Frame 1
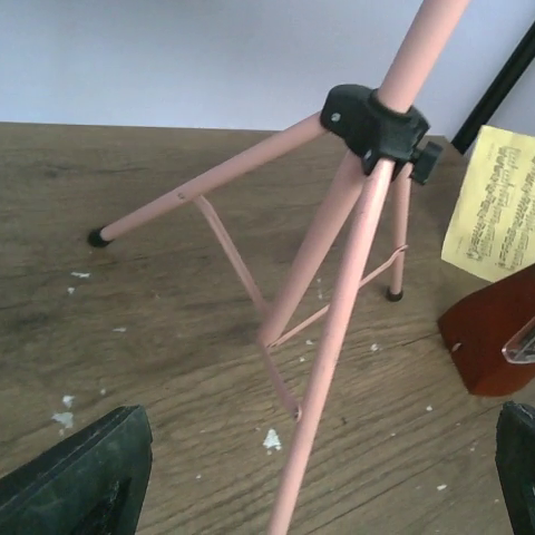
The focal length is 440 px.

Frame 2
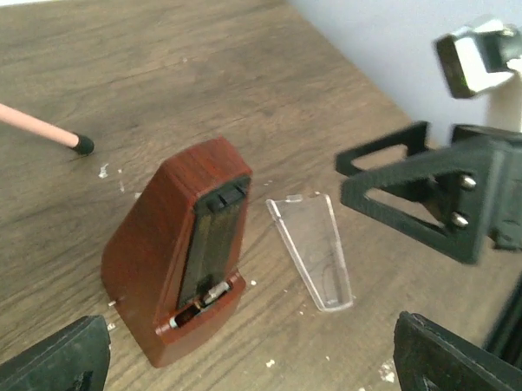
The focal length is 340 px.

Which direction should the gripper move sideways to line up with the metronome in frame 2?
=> left
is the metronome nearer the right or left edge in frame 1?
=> right
